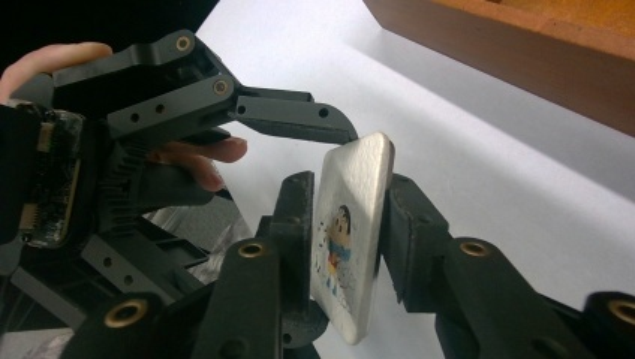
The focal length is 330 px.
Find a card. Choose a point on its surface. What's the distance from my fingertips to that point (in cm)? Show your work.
Where the fingertips would meet: at (342, 198), depth ~ 11.2 cm
Card: at (358, 163), depth ~ 8.2 cm
Ahead = object depth - fingertip depth = 8.2 - 11.2 = -3.0 cm
Right of the fingertips ~ 0.2 cm
Down from the fingertips ~ -1.0 cm
Straight-line distance = sqrt(ahead**2 + right**2 + down**2) = sqrt((-3.0)**2 + 0.2**2 + (-1.0)**2) = 3.2 cm
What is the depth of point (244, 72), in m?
0.334
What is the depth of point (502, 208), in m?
0.152
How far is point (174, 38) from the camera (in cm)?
9.1
